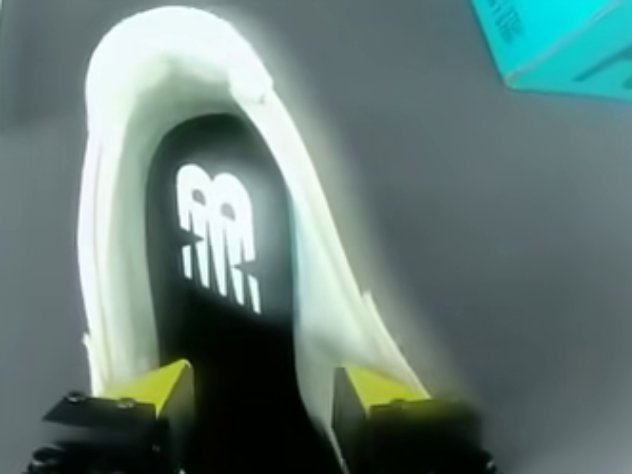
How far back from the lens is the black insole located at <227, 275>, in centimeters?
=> Depth: 15.3 centimeters.
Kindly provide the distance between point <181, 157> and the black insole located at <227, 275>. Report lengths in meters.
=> Close to 0.049 meters.
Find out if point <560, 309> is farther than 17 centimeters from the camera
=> yes
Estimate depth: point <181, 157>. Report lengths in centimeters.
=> I'd say 14.7 centimeters.
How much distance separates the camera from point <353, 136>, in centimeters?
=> 21.2 centimeters.
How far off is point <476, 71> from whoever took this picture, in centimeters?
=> Approximately 23.3 centimeters.
